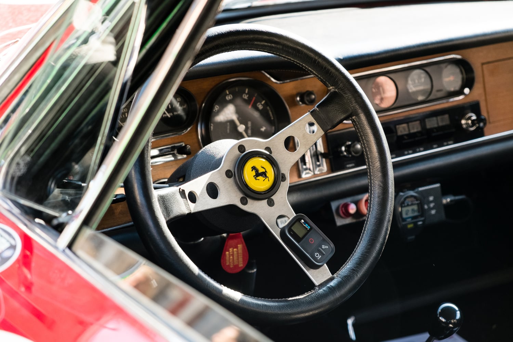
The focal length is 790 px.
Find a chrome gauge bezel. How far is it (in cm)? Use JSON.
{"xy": [248, 82], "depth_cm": 132.5}
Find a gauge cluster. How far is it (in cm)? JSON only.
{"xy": [416, 84], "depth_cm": 149.1}
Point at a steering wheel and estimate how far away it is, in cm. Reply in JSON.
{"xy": [260, 203], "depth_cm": 105.4}
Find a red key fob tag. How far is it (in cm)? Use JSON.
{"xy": [234, 253], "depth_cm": 114.1}
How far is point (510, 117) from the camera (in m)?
1.582
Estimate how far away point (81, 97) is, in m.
0.849
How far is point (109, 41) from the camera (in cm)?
84.3
